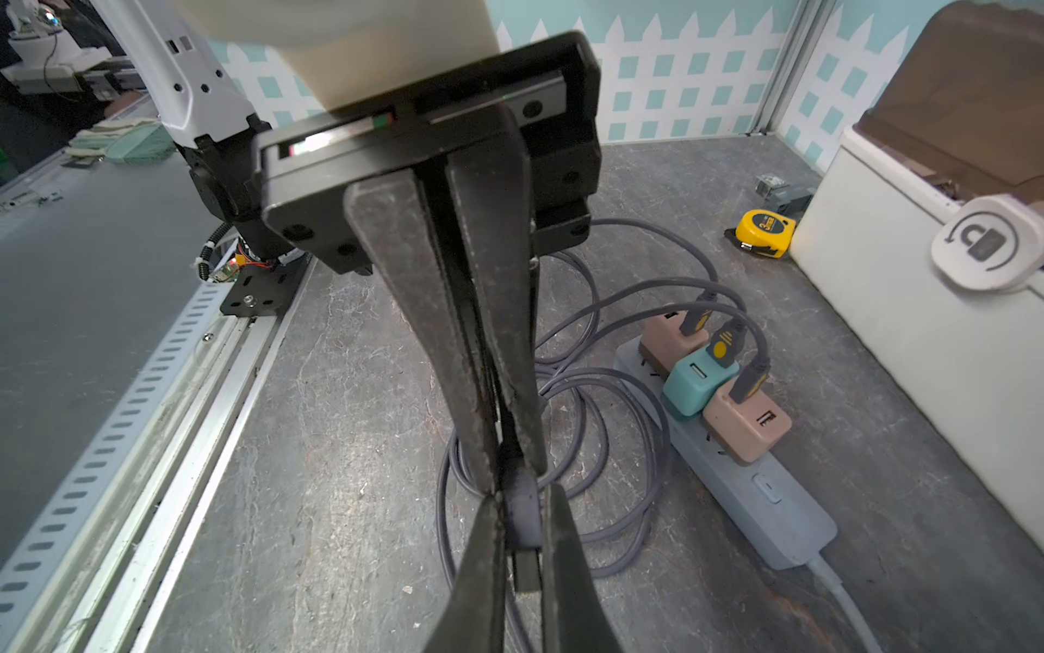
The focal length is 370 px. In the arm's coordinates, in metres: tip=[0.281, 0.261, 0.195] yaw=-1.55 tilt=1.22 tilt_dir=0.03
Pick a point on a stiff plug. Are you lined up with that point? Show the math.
Stiff plug: pixel (521, 525)
Going straight down, the gripper lands at: (516, 525)
Gap right in the picture ≈ 0.001 m
Gap up in the picture ≈ -0.002 m
Picture right, in the arm's axes = (cos(yaw), sin(yaw)) = (cos(-1.55), sin(-1.55)) = (0.021, -1.000)
Picture up, in the arm's axes = (-sin(yaw), cos(yaw)) = (1.000, 0.021)
Move = gap right × picture right + gap up × picture up = 0.001 × (0.021, -1.000) + (-0.002) × (1.000, 0.021) = (-0.002, -0.001) m
Target = tip + move = (0.281, 0.261) + (-0.002, -0.001) = (0.279, 0.260) m
Length of the move = √((-0.002)² + (-0.001)²) = 0.002 m
Lined up (within 0.02 m)? 0.002 < 0.02, so yes
